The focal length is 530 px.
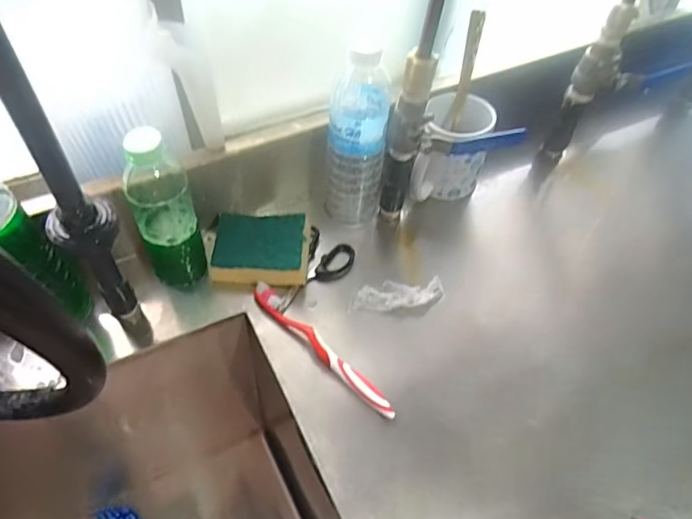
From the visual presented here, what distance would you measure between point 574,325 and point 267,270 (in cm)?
32.4

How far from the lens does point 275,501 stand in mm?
751

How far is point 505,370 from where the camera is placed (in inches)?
20.21

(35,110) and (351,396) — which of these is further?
(351,396)

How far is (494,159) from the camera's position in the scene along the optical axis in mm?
707

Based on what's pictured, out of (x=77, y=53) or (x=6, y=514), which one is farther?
(x=6, y=514)

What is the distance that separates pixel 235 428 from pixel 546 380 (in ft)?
1.556

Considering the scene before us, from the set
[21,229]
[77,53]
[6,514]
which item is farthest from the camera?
[6,514]

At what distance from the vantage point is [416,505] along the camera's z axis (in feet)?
1.461

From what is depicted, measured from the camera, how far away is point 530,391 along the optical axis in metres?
0.500

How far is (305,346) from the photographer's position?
524 mm

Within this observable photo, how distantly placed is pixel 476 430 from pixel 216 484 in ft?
1.514

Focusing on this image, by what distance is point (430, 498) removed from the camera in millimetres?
449

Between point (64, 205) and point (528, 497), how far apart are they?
0.438 m

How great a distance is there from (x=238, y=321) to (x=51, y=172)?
23.7cm

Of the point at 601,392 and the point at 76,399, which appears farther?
the point at 601,392

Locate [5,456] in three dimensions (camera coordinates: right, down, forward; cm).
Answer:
(-46.8, 27.0, 70.5)

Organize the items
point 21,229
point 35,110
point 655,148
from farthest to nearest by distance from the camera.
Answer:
1. point 655,148
2. point 21,229
3. point 35,110

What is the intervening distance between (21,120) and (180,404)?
0.542 m

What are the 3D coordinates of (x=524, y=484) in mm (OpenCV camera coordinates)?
(150, 190, 455)

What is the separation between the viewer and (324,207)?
0.622 meters

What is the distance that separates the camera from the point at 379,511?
44.1 centimetres

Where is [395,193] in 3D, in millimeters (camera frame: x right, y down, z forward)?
(55, -73, 592)
